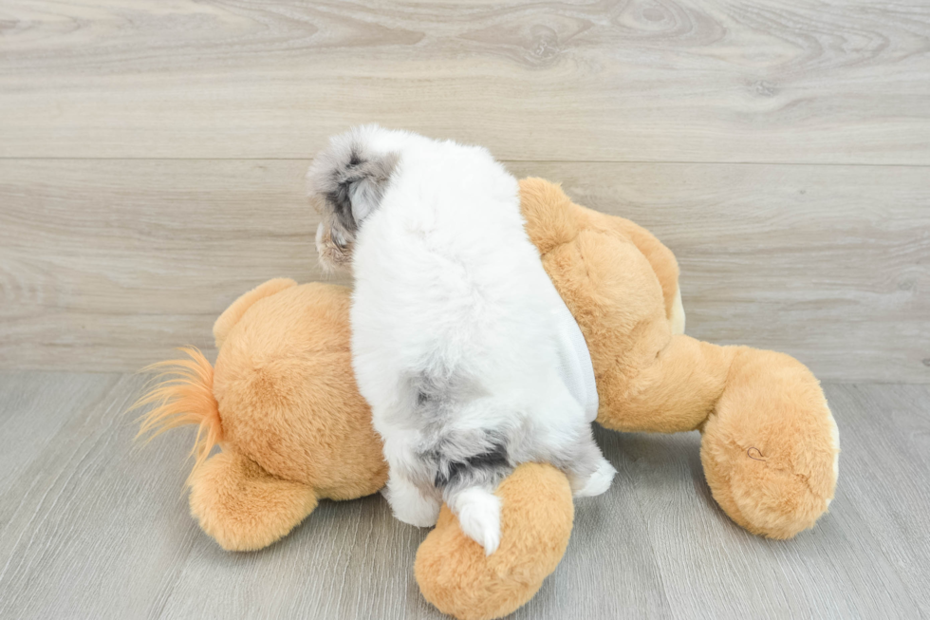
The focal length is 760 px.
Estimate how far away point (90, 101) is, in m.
0.590
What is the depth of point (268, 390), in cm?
46.8
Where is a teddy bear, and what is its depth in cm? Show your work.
Location: (635, 378)
Opposite edges: (141, 430), (825, 402)
Size in the image = √((825 − 141)² + (430 − 402)²) = 685 px
True size ≈ 42.8 cm
Distance from the camera = focal length × true size ÷ size in the image = 760 × 42.8 ÷ 685 = 47.5 cm
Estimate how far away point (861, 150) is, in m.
0.584
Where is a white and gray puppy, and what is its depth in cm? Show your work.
Location: (449, 323)
Opposite edges: (384, 129), (498, 543)
Size in the image = √((498 − 384)² + (543 − 129)²) = 429 px
True size ≈ 23.5 cm
Distance from the camera = focal length × true size ÷ size in the image = 760 × 23.5 ÷ 429 = 41.6 cm
